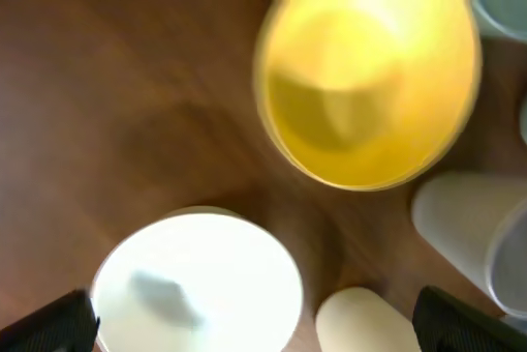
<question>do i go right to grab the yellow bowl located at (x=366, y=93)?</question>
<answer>Yes.</answer>
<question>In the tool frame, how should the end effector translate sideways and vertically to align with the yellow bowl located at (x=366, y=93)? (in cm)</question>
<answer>right: 7.1, up: 3.0</answer>
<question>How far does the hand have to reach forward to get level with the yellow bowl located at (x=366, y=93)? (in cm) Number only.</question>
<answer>15.5</answer>
